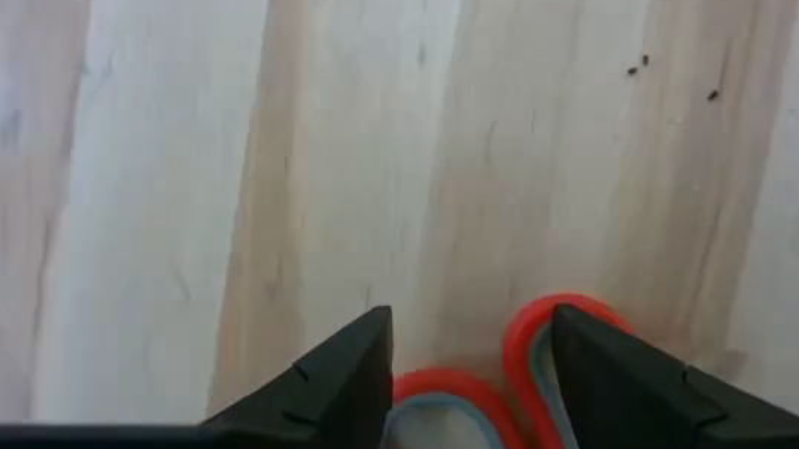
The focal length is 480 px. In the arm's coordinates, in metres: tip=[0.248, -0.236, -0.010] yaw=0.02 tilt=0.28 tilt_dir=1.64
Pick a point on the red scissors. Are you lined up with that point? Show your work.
Red scissors: pixel (525, 399)
Going straight down, the gripper lands at: (474, 314)
Offset right in the image ≈ 0.012 m
Offset up in the image ≈ -0.018 m
Image right, in the arm's axes = (cos(yaw), sin(yaw)) = (cos(0.02), sin(0.02)) = (1.000, 0.020)
Image up, in the arm's axes = (-sin(yaw), cos(yaw)) = (-0.020, 1.000)
Move = offset right · image right + offset up · image up = 0.012 · (1.000, 0.020) + (-0.018) · (-0.020, 1.000) = (0.012, -0.018) m
Target = tip + move = (0.248, -0.236) + (0.012, -0.018) = (0.260, -0.254) m
Distance to move = √(0.012² + (-0.018)²) = 0.022 m
Lined up (within 0.02 m)? 0.022 ≥ 0.02, so no
